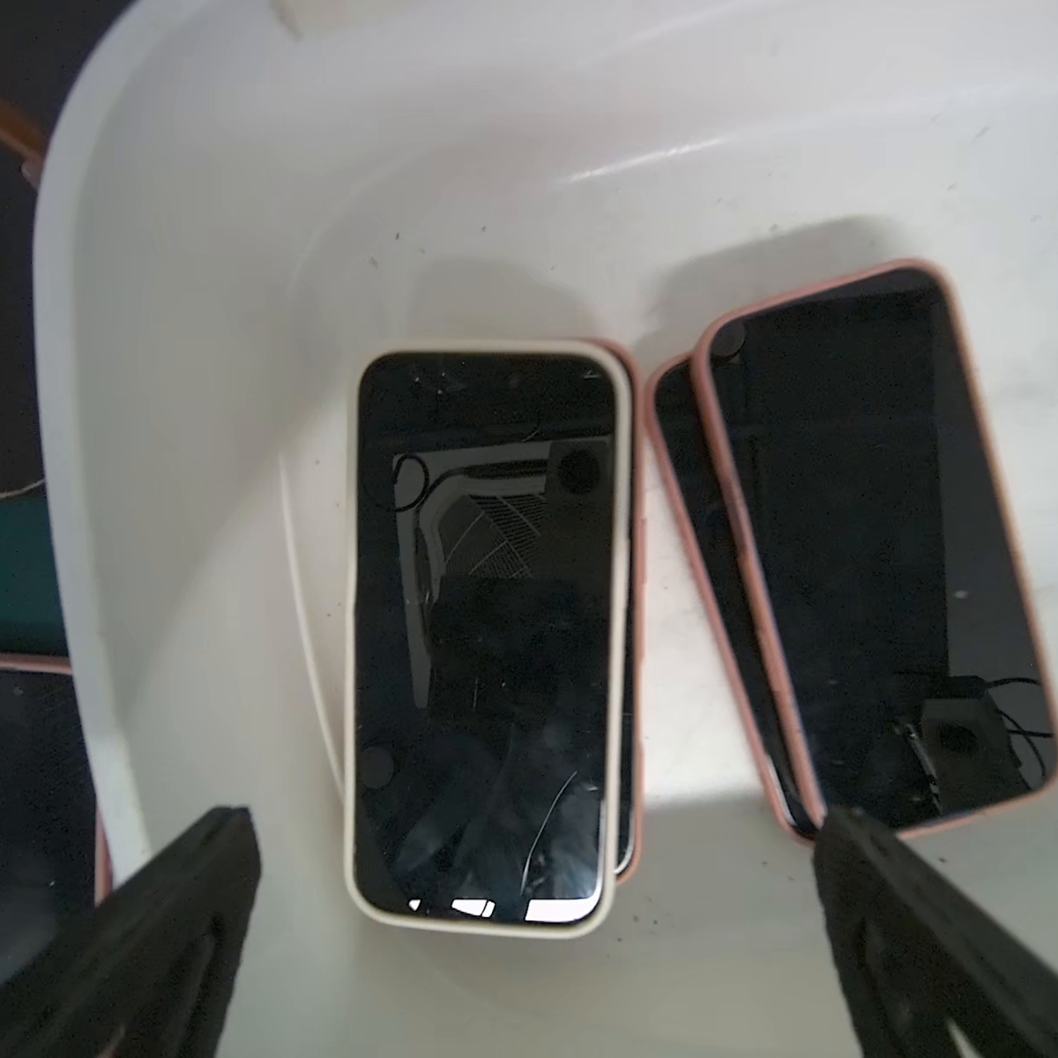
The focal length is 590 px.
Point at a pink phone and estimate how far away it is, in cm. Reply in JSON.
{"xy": [832, 380], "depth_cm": 16.1}
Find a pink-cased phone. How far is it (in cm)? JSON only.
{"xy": [791, 729], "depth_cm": 16.7}
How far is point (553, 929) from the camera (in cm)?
15.9
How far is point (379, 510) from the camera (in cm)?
15.8
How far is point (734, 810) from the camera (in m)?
0.192
